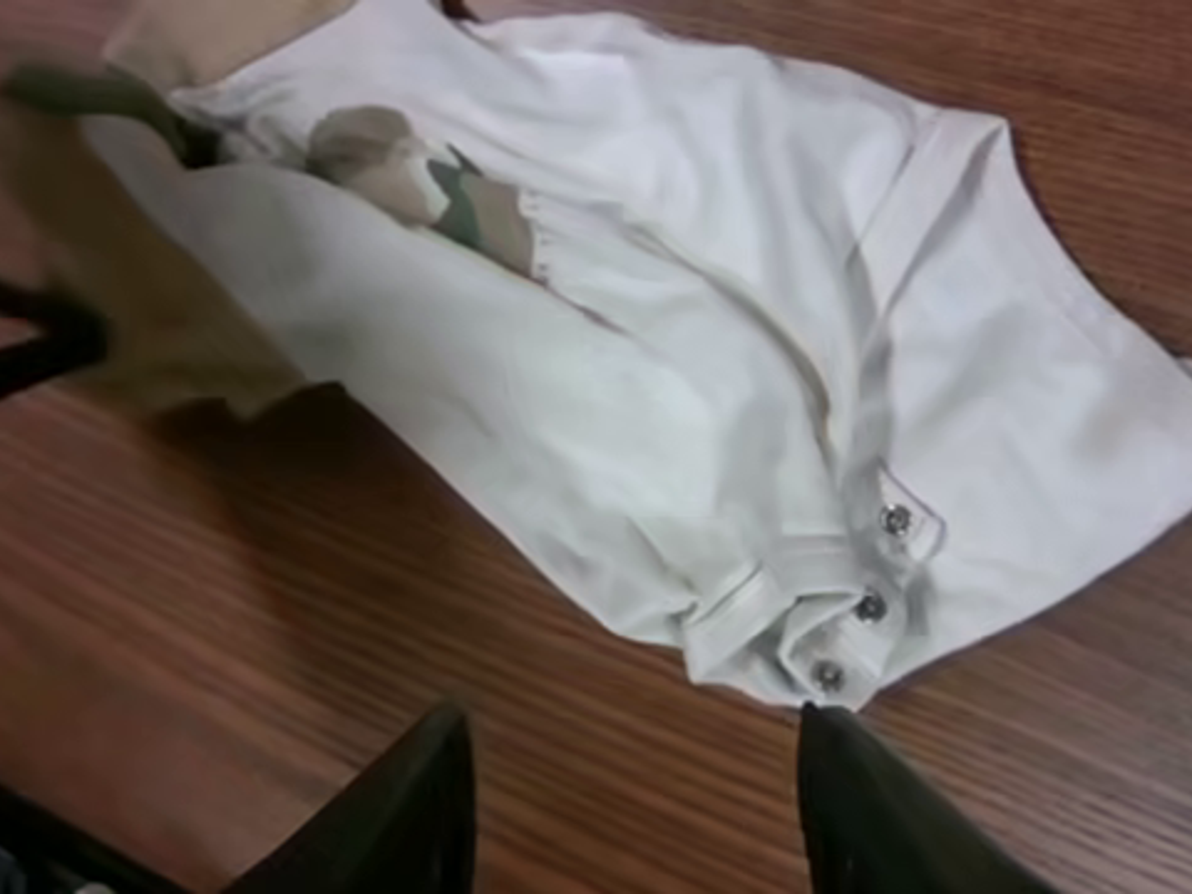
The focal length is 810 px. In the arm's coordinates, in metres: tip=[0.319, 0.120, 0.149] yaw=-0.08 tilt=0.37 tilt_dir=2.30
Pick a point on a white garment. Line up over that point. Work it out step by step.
White garment: pixel (815, 348)
Where the gripper would land: (798, 475)
Gap right in the picture ≈ 0.004 m
Gap up in the picture ≈ 0.037 m
Picture right, in the arm's axes = (cos(yaw), sin(yaw)) = (cos(-0.08), sin(-0.08)) = (0.997, -0.080)
Picture up, in the arm's axes = (-sin(yaw), cos(yaw)) = (0.080, 0.997)
Move = gap right × picture right + gap up × picture up = 0.004 × (0.997, -0.080) + 0.037 × (0.080, 0.997) = (0.007, 0.037) m
Goal = tip + move = (0.319, 0.120) + (0.007, 0.037) = (0.326, 0.157) m
Length of the move = √(0.007² + 0.037²) = 0.038 m
Lined up already (within 0.02 m)? 0.038 ≥ 0.02, so no
